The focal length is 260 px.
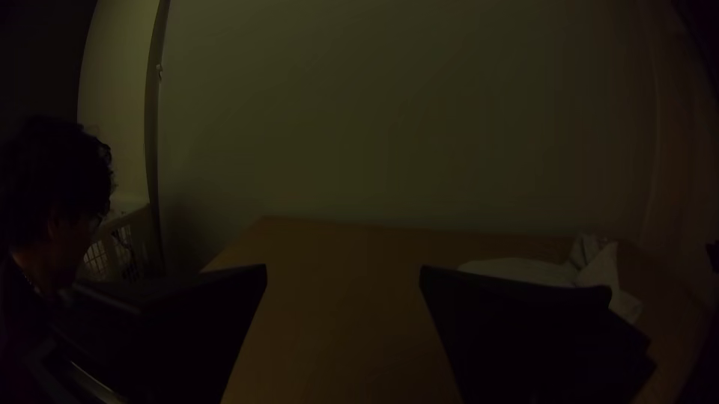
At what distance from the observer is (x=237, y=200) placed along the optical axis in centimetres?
60.2

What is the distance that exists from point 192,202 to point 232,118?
25.9 cm

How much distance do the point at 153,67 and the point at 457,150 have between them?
84.7cm

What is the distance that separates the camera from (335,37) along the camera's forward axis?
463mm

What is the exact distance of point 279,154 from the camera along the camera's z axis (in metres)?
0.558

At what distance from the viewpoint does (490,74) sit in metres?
0.454

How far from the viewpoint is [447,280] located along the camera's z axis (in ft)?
0.267

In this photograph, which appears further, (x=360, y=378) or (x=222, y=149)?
(x=222, y=149)

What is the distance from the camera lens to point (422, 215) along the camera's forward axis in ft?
1.887

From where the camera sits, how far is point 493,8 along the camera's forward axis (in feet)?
1.286

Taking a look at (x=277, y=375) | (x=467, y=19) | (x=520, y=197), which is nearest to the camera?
(x=277, y=375)

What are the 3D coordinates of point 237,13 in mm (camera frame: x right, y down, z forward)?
(-254, -459, 454)

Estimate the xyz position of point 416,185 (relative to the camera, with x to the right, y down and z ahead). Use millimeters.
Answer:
(162, -42, 556)

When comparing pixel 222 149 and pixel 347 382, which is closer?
pixel 347 382

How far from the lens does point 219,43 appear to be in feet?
1.579

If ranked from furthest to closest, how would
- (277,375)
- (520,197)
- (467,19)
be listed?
(520,197) > (467,19) > (277,375)

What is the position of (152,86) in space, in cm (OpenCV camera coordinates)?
(-54.6, -34.1, 53.2)

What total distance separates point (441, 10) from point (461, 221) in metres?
0.495

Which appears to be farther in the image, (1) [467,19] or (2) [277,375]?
(1) [467,19]

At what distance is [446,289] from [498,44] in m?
0.613

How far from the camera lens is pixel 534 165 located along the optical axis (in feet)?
1.667

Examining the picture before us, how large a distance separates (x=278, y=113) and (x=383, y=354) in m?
0.497

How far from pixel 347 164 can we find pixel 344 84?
171 millimetres
